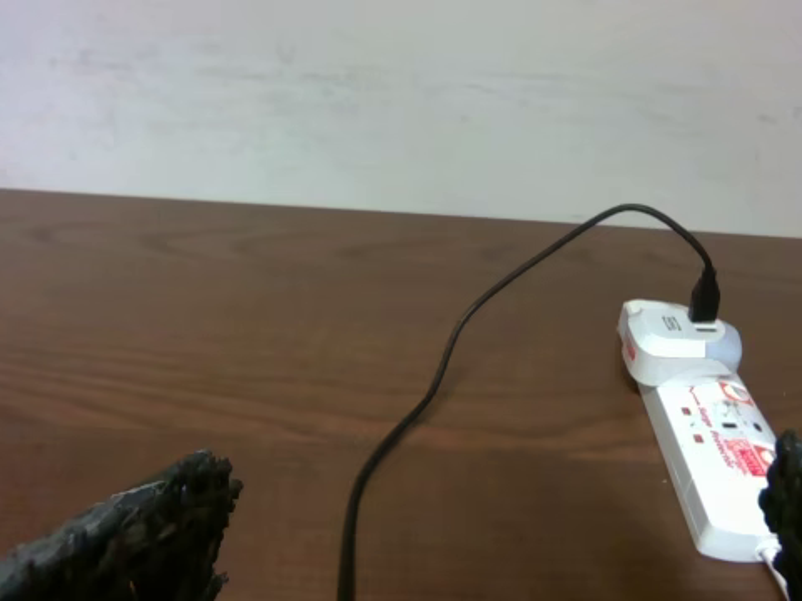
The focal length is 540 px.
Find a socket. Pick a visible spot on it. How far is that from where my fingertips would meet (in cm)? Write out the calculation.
Where the fingertips would meet: pixel (481, 497), depth: about 9.5 cm
Socket: pixel (714, 444), depth: about 29.4 cm
Ahead = object depth - fingertip depth = 29.4 - 9.5 = 19.9 cm
Right of the fingertips: about 12.6 cm
Down from the fingertips: about 4.5 cm
Straight-line distance = sqrt(ahead^2 + right^2 + down^2) = sqrt(19.9^2 + 12.6^2 + 4.5^2) = 24.0 cm
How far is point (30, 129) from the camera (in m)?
0.580
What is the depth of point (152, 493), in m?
0.080
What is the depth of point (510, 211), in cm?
62.0
